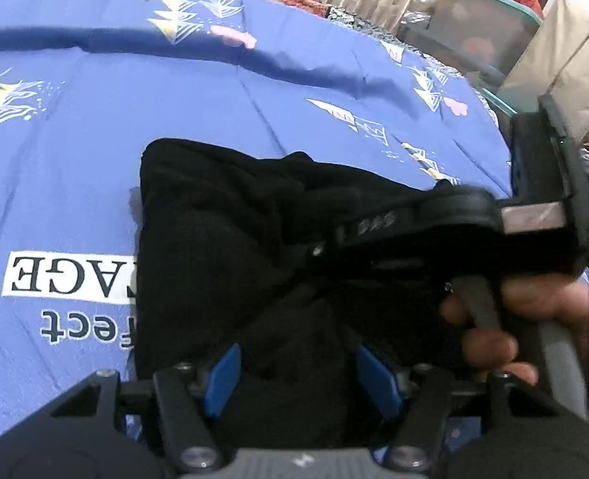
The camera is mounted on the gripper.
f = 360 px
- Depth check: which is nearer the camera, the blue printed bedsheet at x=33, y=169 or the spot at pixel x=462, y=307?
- The spot at pixel x=462, y=307 is nearer the lens.
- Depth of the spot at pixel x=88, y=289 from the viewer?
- Close to 6.6 inches.
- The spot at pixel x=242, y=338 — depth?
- It's about 5.7 inches away.
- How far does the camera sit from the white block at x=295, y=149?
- I don't see a white block.
